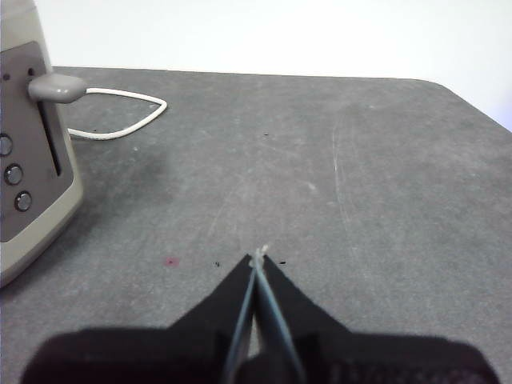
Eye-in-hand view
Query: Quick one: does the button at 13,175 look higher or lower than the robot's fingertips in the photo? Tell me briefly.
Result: The button at 13,175 is higher in the photo.
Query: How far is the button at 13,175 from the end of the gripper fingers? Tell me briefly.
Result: About 19.1 centimetres from the button at 13,175.
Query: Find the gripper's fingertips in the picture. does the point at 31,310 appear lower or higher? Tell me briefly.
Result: The point at 31,310 is lower in the picture.
